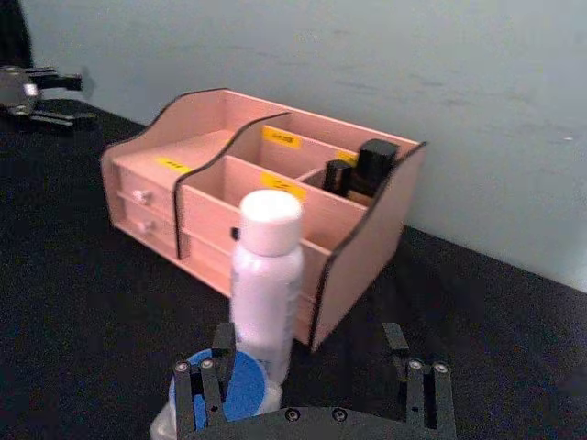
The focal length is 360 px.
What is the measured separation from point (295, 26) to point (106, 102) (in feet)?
1.702

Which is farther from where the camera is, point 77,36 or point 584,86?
point 77,36

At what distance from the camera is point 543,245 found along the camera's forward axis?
42.2cm

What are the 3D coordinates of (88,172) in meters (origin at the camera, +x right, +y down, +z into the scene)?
(-0.300, -0.070, 0.531)

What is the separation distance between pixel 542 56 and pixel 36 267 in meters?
0.542

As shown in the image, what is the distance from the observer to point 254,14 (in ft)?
1.681

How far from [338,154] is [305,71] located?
0.207m

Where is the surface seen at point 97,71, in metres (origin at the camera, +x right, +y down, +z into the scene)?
(-0.417, -0.320, 0.771)

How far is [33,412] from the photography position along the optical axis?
0.764ft

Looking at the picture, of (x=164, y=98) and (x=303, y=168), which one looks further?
(x=164, y=98)

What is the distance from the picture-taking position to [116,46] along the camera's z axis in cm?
70.6

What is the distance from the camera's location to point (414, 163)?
1.118ft

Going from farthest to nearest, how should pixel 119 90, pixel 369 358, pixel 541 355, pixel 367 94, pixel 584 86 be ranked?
1. pixel 119 90
2. pixel 367 94
3. pixel 584 86
4. pixel 541 355
5. pixel 369 358

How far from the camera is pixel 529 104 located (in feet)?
1.239

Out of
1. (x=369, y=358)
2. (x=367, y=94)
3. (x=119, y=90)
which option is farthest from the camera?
(x=119, y=90)

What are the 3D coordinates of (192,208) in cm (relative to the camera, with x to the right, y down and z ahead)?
(-9.2, -1.1, 33.5)

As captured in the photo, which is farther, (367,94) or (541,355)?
(367,94)

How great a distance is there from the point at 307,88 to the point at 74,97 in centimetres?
64.7

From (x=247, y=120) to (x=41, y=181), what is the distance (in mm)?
299

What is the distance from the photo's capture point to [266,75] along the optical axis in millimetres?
542

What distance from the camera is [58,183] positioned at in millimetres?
494

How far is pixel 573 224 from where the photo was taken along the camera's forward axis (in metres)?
0.397

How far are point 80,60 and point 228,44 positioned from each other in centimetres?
44.3
